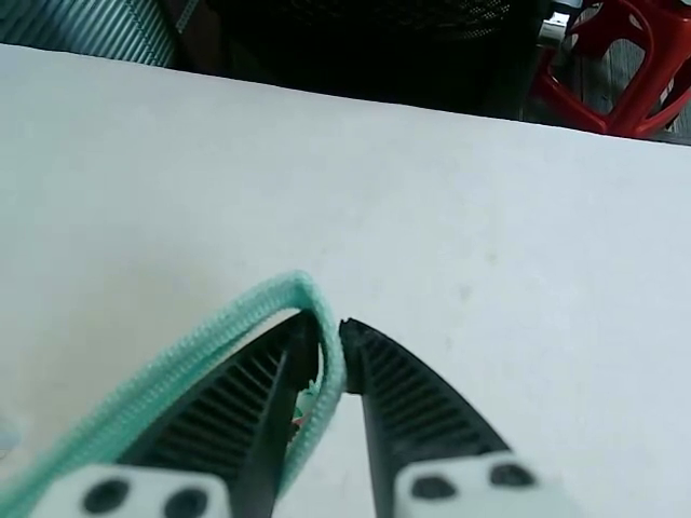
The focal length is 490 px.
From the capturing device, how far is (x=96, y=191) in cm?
32.1

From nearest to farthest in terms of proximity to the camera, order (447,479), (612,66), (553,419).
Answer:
(447,479)
(553,419)
(612,66)

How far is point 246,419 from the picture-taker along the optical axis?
0.096 meters

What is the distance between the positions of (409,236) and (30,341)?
0.239m

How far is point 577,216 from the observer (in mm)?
306

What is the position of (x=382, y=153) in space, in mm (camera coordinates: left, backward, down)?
(-29, -322, -64)

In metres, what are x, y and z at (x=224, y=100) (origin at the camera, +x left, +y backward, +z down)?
(0.079, -0.336, -0.103)

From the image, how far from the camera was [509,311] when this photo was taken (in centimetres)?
29.2

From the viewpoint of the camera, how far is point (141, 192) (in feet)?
1.050

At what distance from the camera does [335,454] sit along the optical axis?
274 mm

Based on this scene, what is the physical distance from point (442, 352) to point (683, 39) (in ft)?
3.140

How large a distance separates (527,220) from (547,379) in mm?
96

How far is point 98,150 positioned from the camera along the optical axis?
1.079ft

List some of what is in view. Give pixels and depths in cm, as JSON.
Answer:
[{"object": "red stool", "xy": [647, 89], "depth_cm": 100.5}]

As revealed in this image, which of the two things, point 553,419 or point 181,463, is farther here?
point 553,419

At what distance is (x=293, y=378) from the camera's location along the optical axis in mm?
120

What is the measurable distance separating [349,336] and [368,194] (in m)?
0.193

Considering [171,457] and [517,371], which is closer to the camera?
[171,457]
